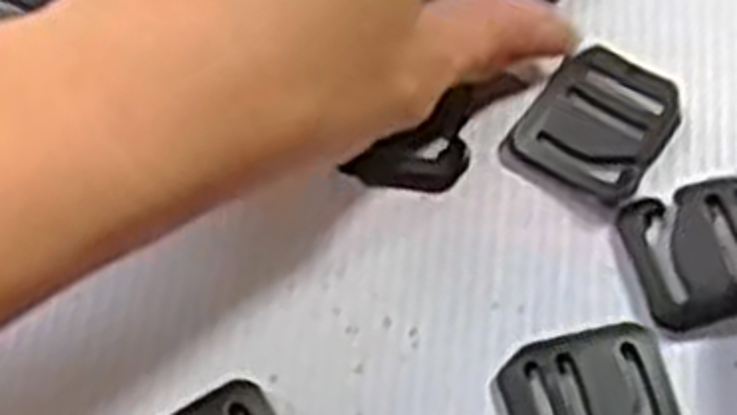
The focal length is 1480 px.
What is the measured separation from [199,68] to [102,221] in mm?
32

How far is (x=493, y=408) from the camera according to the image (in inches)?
12.20

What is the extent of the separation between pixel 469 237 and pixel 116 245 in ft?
0.318

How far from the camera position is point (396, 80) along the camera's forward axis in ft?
0.947

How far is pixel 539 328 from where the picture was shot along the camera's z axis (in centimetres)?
31.7

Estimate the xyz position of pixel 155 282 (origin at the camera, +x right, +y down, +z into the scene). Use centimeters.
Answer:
(-4.5, 1.6, 31.6)

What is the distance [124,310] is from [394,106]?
0.073 meters

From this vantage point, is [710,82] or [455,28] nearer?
[455,28]

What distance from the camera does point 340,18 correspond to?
27.0 centimetres

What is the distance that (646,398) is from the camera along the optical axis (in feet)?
1.019

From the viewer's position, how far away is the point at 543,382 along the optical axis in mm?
311

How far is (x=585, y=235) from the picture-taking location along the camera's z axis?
1.073 feet

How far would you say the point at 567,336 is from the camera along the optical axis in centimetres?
31.5

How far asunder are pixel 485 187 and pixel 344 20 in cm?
7.4

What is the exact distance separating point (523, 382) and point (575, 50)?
80 mm

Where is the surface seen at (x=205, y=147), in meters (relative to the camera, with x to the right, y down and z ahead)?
(-0.028, -0.010, 0.258)

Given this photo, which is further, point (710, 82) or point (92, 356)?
point (710, 82)

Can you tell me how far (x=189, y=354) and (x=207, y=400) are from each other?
1.1 centimetres

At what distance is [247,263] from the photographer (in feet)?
1.051

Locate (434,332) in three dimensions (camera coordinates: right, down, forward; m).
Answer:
(0.014, 0.026, 0.316)
